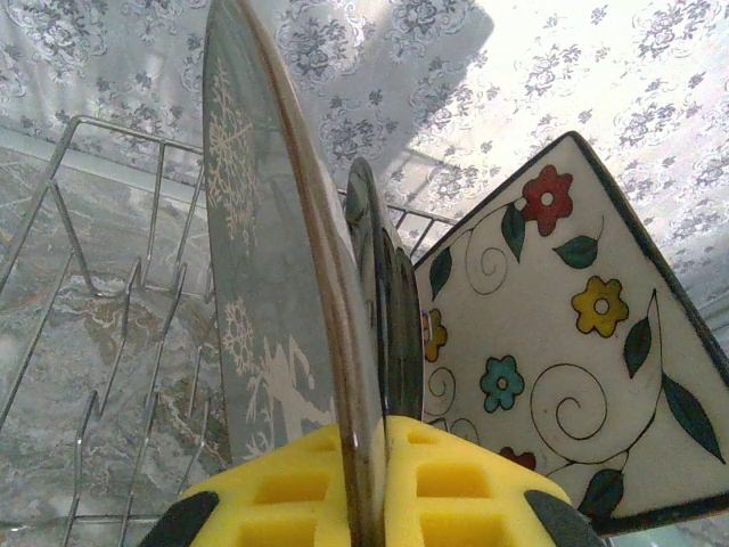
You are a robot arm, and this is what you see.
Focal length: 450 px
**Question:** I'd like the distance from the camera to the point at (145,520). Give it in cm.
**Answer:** 26.0 cm

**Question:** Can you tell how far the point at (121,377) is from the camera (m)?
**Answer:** 0.297 m

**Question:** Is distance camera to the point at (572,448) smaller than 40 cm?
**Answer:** yes

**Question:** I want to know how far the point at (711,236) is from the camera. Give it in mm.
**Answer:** 525 mm

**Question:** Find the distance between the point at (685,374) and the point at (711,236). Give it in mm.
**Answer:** 429 mm

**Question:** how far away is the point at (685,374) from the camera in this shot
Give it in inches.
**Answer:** 7.9 in

